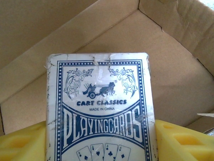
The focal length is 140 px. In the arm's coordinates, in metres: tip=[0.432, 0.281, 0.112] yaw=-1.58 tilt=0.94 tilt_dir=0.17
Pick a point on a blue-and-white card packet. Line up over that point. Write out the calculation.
Blue-and-white card packet: pixel (99, 110)
Spot straight below the gripper: (101, 128)
Gap right in the image ≈ 0.004 m
Gap up in the image ≈ 0.006 m
Image right, in the arm's axes = (cos(yaw), sin(yaw)) = (cos(-1.58), sin(-1.58)) = (-0.009, -1.000)
Image up, in the arm's axes = (-sin(yaw), cos(yaw)) = (1.000, -0.009)
Move = gap right × image right + gap up × image up = 0.004 × (-0.009, -1.000) + 0.006 × (1.000, -0.009) = (0.006, -0.004) m
Target = tip + move = (0.432, 0.281) + (0.006, -0.004) = (0.438, 0.277) m
Distance to move = √(0.006² + (-0.004)²) = 0.007 m
Lined up to begin with (within 0.02 m)? 0.007 < 0.02, so yes
